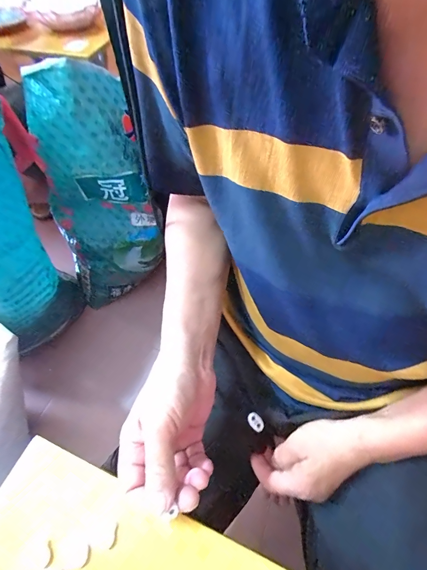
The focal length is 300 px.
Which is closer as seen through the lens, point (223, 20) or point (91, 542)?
point (223, 20)

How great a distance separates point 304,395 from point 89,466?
9.51 inches

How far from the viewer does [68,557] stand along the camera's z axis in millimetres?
240

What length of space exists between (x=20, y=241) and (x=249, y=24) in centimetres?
61.7

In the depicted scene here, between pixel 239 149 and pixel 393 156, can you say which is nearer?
pixel 393 156

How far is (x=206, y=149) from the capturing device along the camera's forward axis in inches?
9.42

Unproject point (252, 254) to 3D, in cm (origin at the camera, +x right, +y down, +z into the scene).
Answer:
(3.8, -3.0, 29.4)

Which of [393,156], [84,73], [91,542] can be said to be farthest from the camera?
[84,73]

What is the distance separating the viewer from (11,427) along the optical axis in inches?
27.39

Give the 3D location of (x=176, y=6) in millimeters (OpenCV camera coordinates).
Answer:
(-22, -167, 180)

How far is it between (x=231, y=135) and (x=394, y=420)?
0.312 meters

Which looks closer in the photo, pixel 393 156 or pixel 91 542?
pixel 393 156

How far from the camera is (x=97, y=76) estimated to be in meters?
0.565

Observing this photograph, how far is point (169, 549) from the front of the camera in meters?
0.244

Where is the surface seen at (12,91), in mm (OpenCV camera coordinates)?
(-596, -574, 893)

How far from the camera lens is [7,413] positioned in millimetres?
678

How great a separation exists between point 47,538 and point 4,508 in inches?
1.74

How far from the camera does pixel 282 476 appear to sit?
33.6 centimetres

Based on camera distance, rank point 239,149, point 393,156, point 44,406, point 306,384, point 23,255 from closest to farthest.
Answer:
point 393,156, point 239,149, point 306,384, point 23,255, point 44,406

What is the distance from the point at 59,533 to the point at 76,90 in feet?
2.102

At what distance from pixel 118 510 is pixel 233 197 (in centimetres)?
28.2

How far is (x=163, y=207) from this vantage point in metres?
0.754

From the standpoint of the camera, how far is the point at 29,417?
743 millimetres
